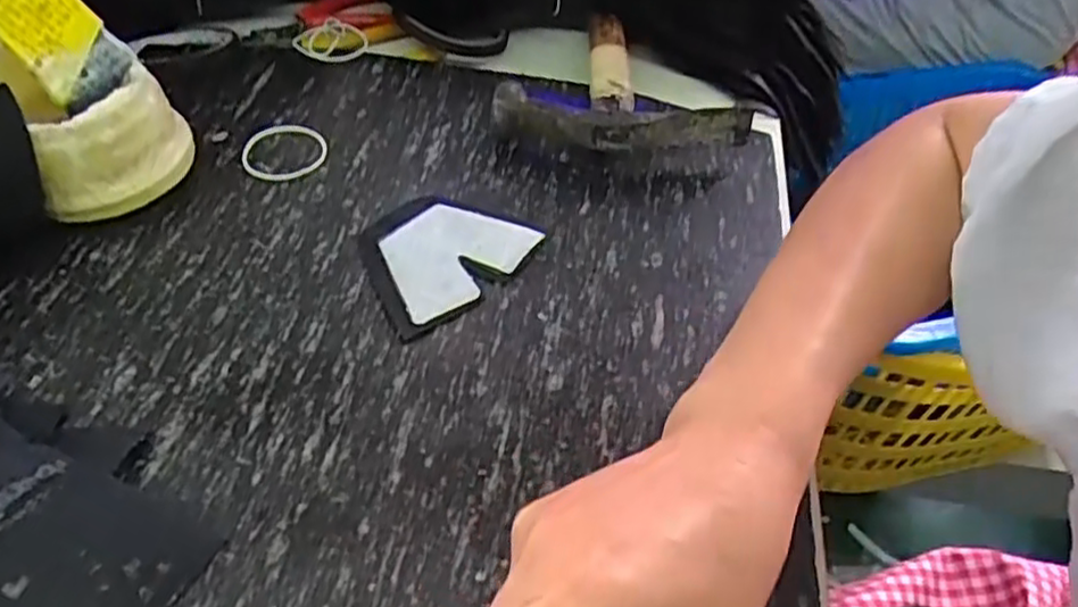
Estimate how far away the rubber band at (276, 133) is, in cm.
41.8
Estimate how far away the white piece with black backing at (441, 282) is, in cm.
37.1
